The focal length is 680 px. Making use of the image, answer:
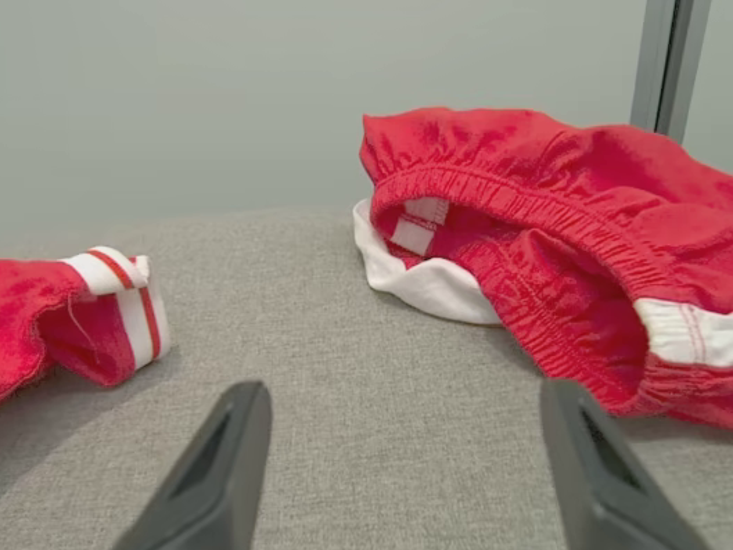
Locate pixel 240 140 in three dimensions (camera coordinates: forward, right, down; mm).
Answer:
(720, -126, -134)

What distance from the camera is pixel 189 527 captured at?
75 millimetres

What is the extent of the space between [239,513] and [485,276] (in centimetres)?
20.5

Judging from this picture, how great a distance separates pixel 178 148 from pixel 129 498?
0.551m

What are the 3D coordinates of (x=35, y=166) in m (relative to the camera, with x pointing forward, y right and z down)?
(0.729, -0.335, -0.108)

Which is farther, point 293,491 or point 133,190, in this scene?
point 133,190

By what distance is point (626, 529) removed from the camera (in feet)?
0.231

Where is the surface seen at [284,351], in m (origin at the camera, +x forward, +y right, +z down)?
(0.284, -0.034, 0.032)

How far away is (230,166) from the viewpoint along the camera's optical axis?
0.734 meters

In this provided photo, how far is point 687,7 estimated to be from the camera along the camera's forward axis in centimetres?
68.1

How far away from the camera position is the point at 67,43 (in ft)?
2.211

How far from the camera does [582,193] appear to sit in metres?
0.269

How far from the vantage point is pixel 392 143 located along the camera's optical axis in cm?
33.4

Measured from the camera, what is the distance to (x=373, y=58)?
68.6cm

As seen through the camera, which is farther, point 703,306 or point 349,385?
point 349,385

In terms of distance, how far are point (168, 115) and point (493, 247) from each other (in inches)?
20.02

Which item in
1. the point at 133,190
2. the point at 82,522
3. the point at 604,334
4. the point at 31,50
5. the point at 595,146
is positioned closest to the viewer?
the point at 82,522

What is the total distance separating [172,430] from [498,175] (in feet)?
0.544

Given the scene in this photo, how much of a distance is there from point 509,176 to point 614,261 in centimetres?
7.3

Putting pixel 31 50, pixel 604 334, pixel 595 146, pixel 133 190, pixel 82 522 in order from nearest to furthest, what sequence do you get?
pixel 82 522 → pixel 604 334 → pixel 595 146 → pixel 31 50 → pixel 133 190

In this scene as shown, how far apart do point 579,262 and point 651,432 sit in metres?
0.068

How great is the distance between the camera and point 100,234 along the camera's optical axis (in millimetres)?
446

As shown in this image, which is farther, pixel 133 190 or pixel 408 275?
pixel 133 190
